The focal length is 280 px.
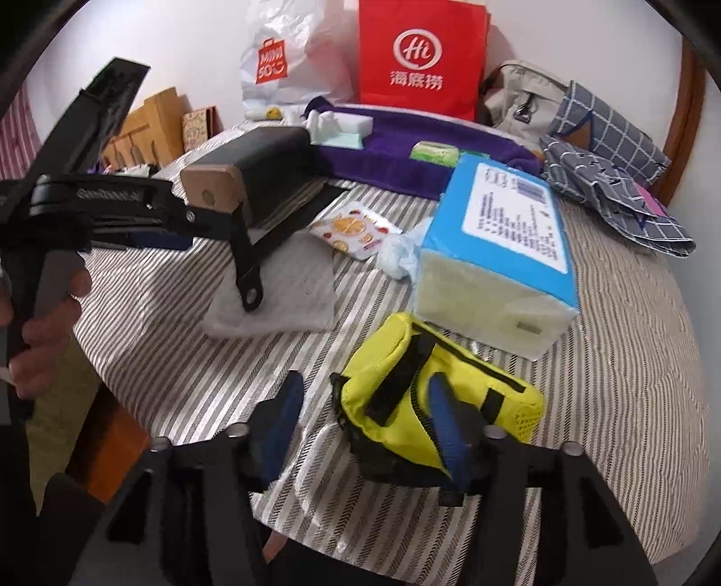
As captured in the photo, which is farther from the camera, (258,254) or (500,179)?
(258,254)

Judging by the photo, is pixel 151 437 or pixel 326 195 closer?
pixel 151 437

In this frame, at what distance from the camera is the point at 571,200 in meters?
0.298

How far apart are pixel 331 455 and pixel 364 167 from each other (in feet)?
0.844

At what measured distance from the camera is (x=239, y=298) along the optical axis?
18.2cm

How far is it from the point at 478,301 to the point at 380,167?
0.187m

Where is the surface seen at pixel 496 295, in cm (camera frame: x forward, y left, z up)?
(12.7, -6.5, 0.5)

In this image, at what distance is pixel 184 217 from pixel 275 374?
104mm

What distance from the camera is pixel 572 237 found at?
9.52 inches

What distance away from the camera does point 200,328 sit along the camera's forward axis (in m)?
0.166

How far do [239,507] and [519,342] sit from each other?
0.517 feet

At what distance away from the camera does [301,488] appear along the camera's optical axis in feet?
0.371

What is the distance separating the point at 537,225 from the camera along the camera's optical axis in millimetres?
144

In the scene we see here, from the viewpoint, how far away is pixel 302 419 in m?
0.135

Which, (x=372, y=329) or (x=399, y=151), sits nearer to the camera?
(x=372, y=329)

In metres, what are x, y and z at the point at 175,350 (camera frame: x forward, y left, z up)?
(0.155, 0.130, -0.030)

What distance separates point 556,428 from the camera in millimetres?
127
